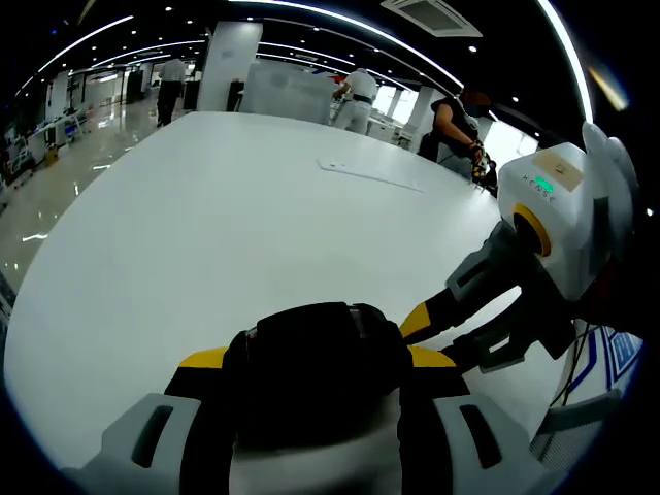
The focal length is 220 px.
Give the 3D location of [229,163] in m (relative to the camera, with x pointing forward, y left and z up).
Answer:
(0.353, 0.177, 0.163)

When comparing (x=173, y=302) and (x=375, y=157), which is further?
(x=375, y=157)

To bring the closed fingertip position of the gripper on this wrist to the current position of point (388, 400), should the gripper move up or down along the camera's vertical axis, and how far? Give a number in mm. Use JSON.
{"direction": "down", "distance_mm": 58}

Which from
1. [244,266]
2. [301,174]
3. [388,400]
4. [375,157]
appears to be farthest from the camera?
[375,157]

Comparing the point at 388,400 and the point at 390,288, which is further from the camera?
the point at 390,288

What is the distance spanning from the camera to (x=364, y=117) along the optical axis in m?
2.540

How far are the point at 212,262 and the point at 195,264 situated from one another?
0.059 feet

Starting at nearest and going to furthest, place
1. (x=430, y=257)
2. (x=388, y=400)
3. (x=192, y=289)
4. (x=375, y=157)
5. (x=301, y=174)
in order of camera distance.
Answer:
1. (x=388, y=400)
2. (x=192, y=289)
3. (x=430, y=257)
4. (x=301, y=174)
5. (x=375, y=157)

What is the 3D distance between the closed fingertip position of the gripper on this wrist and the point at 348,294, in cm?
9.6

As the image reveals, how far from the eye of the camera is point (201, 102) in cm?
358.6

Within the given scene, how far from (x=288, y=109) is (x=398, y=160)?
59.7cm

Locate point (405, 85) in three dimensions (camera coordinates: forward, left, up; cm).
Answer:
(483.3, -244.6, 502.9)

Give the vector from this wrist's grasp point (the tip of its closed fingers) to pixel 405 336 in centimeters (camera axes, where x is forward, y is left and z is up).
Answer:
(3.6, -5.9, -0.7)

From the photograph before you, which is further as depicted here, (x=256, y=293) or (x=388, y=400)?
(x=256, y=293)

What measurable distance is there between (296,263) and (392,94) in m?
7.237

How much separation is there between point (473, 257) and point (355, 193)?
0.287m

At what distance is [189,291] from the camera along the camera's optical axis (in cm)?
15.8

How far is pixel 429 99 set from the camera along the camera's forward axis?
4452 millimetres

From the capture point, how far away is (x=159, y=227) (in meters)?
0.196

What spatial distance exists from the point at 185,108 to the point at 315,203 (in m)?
5.917

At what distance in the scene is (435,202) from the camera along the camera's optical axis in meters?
0.518

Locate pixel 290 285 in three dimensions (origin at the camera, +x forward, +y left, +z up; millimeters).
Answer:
(197, 32, -31)

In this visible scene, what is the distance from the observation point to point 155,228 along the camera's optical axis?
0.193m

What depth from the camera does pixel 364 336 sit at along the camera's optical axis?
78mm

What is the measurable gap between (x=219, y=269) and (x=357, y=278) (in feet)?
0.457

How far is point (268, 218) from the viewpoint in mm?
261

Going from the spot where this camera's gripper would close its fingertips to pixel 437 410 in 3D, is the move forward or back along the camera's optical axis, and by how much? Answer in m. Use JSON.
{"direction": "back", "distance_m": 0.063}
